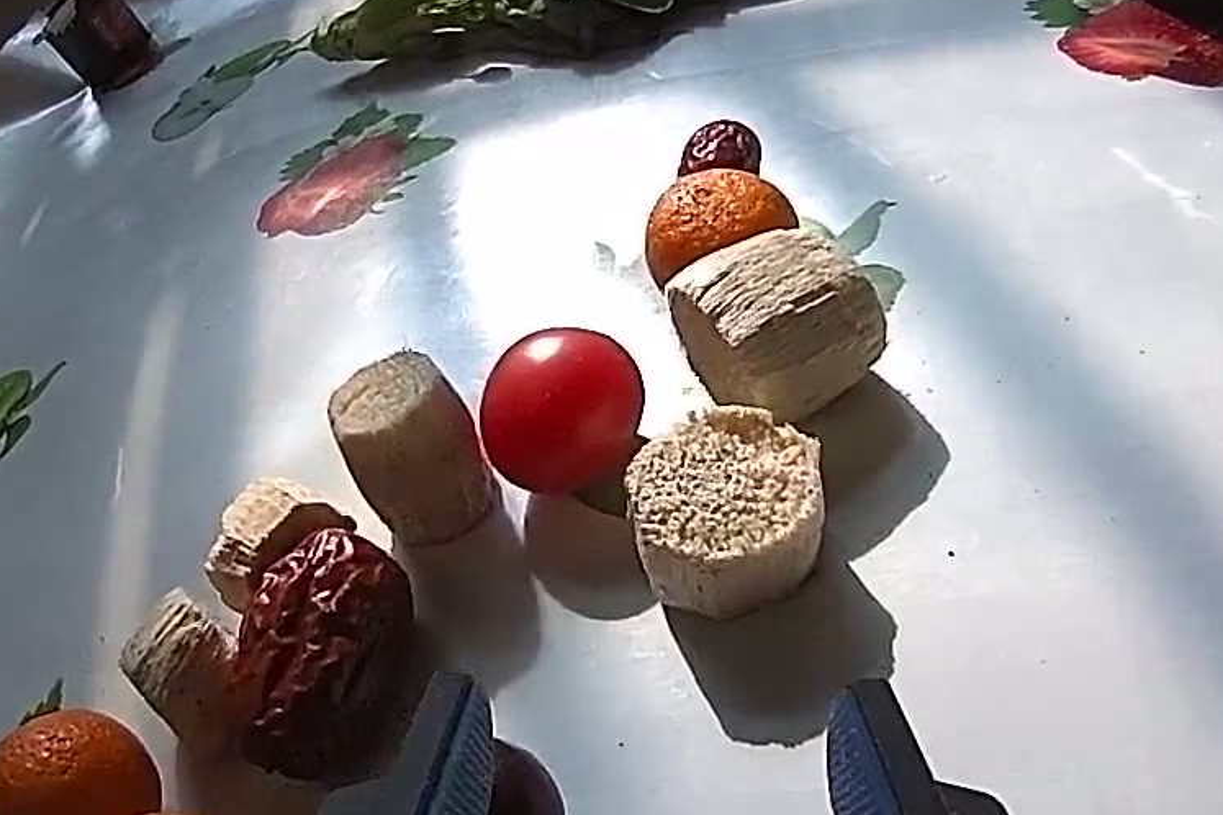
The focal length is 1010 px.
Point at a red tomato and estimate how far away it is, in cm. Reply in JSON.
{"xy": [564, 398], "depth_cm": 18.0}
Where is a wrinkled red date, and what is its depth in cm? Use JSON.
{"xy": [326, 627], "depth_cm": 15.9}
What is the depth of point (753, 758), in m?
0.146
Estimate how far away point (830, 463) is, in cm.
18.1
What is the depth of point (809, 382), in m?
0.176
